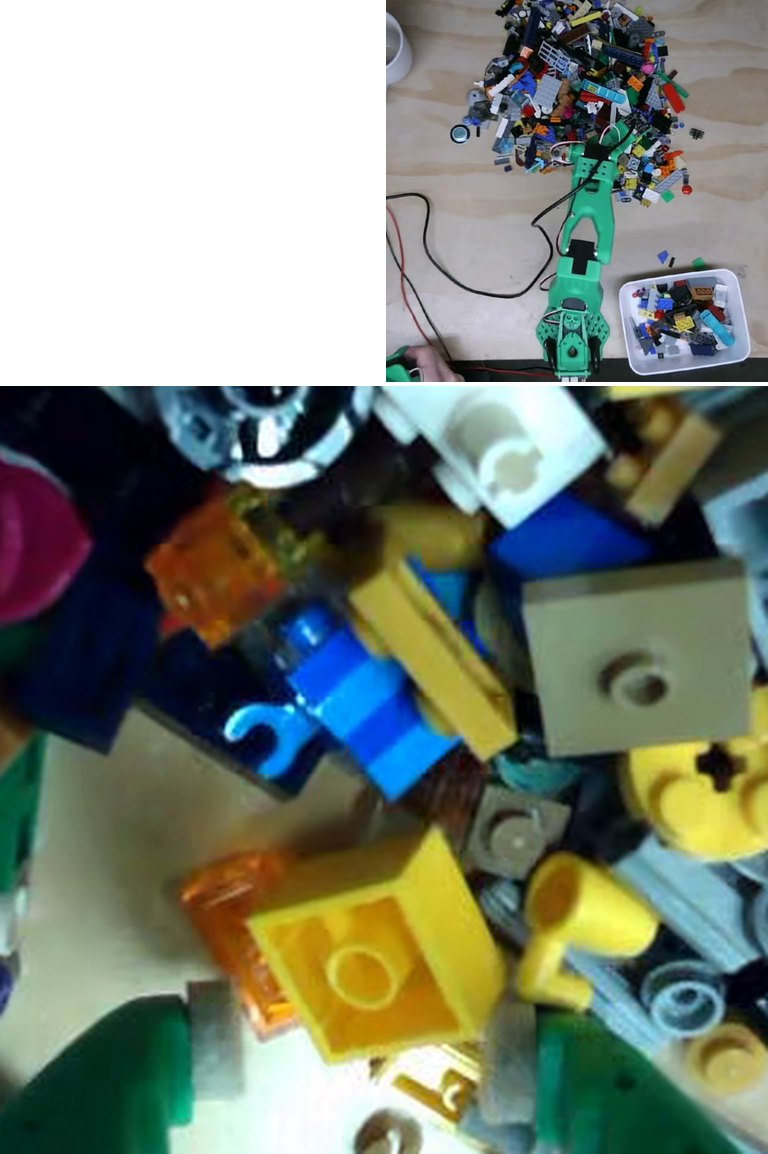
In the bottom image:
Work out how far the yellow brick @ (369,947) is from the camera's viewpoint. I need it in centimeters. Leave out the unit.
8.2
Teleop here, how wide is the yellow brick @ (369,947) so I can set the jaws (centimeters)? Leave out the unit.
2.1
